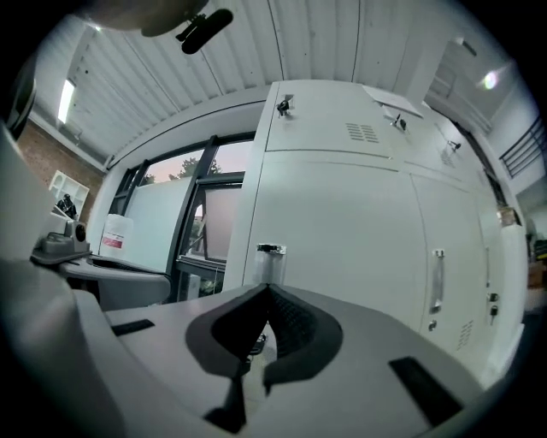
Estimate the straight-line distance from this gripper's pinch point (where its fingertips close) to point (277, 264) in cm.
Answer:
2.0

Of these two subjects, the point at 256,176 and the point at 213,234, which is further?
the point at 213,234

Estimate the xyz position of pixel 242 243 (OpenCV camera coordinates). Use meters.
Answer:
(-0.042, 0.032, 0.183)

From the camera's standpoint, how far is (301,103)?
0.903 ft

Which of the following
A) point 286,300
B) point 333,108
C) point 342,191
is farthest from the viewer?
point 333,108

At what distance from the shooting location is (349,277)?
0.143 metres

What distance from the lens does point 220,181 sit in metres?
1.131

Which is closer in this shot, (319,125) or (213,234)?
(319,125)

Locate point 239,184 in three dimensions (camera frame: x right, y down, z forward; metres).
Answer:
(-0.296, -0.343, 1.160)

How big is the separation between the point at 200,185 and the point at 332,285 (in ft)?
4.558

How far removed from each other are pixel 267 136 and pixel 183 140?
6.406 ft

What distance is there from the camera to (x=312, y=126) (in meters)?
0.236

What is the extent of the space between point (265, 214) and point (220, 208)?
3.604ft

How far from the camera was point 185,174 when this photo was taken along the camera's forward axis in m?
1.369

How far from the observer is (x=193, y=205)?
3.726 ft

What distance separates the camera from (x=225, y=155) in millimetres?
1384

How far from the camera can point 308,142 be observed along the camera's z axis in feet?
0.729

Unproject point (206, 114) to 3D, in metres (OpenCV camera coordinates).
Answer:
(-0.759, -1.249, 1.160)

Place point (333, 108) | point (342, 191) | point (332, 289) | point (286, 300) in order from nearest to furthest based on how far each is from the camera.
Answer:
point (286, 300), point (332, 289), point (342, 191), point (333, 108)

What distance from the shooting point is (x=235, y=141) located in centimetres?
140.5

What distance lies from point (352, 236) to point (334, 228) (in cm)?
2.7

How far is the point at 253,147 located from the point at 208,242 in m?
1.109

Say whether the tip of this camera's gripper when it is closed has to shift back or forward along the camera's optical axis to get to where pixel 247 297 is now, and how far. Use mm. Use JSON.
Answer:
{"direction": "back", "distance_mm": 21}

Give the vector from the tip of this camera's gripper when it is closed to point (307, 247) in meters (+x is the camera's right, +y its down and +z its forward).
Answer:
(0.054, -0.018, 0.059)

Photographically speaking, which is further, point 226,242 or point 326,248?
point 226,242

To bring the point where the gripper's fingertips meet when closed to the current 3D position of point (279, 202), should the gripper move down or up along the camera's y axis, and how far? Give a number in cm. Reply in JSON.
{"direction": "up", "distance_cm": 8.1}

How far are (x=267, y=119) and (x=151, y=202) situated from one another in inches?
74.44
